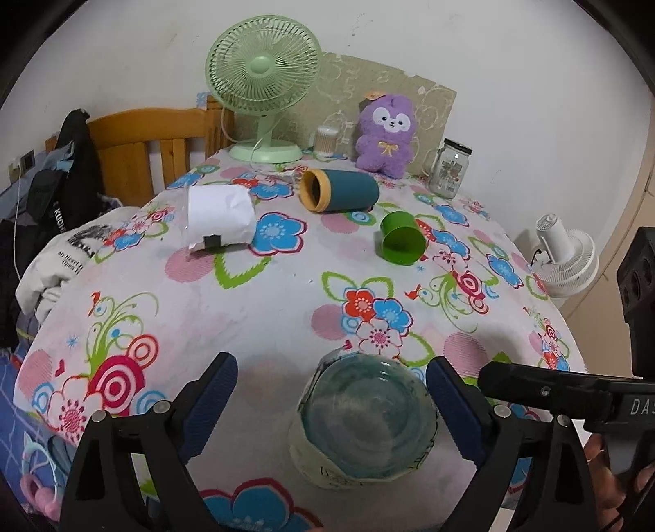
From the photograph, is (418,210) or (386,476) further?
(418,210)

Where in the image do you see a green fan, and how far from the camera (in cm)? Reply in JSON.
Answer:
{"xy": [264, 82], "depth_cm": 32.6}

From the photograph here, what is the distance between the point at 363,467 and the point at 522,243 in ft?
3.360

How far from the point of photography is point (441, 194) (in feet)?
1.738

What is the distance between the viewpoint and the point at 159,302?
7.39 inches

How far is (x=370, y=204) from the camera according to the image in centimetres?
37.0

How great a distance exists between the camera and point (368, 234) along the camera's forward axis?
328mm

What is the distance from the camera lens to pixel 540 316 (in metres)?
0.281

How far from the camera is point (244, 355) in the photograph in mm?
174

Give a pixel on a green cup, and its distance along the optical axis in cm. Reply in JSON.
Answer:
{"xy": [399, 242], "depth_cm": 29.5}

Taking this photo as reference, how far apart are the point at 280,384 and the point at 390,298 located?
5.46 inches

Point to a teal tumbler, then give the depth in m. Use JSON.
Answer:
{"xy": [337, 190], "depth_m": 0.319}

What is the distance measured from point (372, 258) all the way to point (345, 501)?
0.246 metres

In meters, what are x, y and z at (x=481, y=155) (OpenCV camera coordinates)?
(0.449, -0.383, 0.570)

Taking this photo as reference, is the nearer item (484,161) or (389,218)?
(389,218)

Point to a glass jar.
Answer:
[450, 167]

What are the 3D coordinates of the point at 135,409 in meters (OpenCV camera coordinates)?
(-0.134, 0.086, 0.119)

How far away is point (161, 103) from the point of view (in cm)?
46.4

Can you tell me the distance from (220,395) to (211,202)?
181 millimetres

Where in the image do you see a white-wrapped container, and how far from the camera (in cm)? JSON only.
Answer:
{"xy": [218, 216], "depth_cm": 21.2}

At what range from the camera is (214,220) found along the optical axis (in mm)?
211

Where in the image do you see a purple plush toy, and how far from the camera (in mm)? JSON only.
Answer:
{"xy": [385, 136], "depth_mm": 490}
